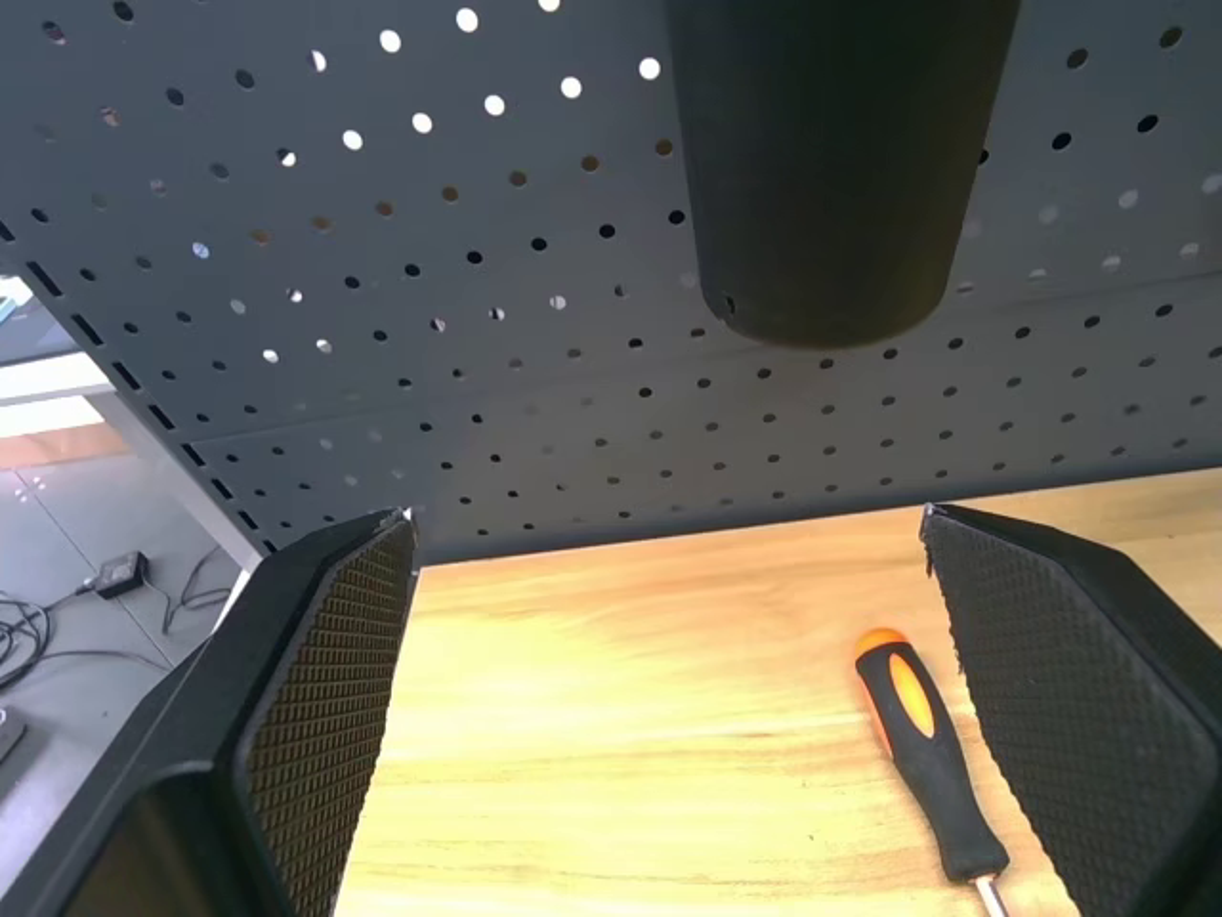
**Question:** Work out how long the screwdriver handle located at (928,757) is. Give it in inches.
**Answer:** It's 3.4 in long.

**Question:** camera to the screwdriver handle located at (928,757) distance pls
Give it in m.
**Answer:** About 0.255 m.

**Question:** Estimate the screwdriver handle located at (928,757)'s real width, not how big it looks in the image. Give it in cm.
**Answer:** It's about 2.2 cm across.

